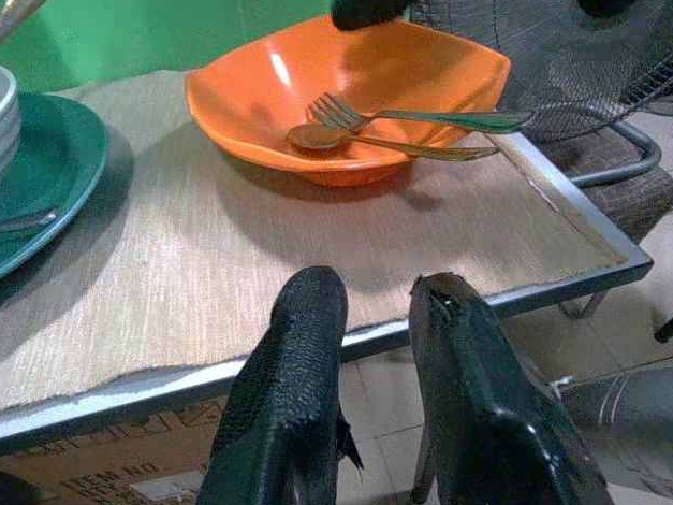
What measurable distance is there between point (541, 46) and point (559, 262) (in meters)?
0.482

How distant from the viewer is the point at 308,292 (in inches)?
3.22

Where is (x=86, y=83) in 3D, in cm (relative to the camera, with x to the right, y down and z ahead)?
(-22.4, -15.1, 38.7)

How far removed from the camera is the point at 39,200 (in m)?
0.271

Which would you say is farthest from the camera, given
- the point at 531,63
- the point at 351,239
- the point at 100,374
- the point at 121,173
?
the point at 531,63

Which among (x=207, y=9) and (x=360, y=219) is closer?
(x=360, y=219)

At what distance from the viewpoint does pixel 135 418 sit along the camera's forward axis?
0.626 feet

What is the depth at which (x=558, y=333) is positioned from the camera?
883 millimetres

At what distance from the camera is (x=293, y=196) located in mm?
267

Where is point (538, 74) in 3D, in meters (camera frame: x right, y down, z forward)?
(0.293, -0.258, 0.624)

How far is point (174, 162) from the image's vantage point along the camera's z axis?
29.6 centimetres

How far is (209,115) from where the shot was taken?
9.84 inches

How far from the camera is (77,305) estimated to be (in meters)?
0.221

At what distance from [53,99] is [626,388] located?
0.491 meters

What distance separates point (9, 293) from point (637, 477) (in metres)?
0.457

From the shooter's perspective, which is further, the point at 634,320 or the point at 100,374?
the point at 634,320

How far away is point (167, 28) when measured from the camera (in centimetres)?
37.4

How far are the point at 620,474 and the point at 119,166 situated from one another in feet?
1.511

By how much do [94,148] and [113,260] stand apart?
7.7 cm

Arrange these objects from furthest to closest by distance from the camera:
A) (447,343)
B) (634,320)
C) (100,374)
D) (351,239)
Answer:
1. (634,320)
2. (351,239)
3. (100,374)
4. (447,343)

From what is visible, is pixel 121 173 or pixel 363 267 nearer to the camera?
pixel 363 267

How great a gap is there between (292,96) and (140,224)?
13.9cm

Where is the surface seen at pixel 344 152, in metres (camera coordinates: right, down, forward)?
(0.005, -0.065, 0.282)
